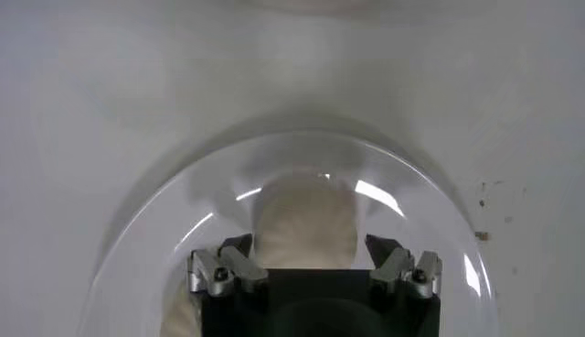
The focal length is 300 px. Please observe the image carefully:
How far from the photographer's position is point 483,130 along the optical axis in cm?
27.1

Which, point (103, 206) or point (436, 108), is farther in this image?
point (436, 108)

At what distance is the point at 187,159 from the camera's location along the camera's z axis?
0.234 metres

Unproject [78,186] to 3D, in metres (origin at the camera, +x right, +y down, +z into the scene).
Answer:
(-0.164, 0.012, 0.223)

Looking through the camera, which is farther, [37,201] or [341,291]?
[37,201]

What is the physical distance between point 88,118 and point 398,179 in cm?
24.6

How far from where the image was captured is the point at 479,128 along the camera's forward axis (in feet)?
0.889

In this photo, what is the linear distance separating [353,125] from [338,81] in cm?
3.9

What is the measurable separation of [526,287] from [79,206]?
389 mm

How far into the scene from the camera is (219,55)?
23.9cm

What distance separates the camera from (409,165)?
0.803 ft

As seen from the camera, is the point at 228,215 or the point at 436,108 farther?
the point at 436,108

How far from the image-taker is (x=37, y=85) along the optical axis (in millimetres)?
221

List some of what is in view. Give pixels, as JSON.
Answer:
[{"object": "baozi", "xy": [303, 227]}]

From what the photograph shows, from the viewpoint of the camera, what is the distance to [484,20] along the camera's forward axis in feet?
0.895

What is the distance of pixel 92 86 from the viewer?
22.6 cm

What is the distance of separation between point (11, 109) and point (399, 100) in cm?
30.3

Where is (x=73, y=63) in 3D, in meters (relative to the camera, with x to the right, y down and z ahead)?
(-0.168, -0.080, 0.224)
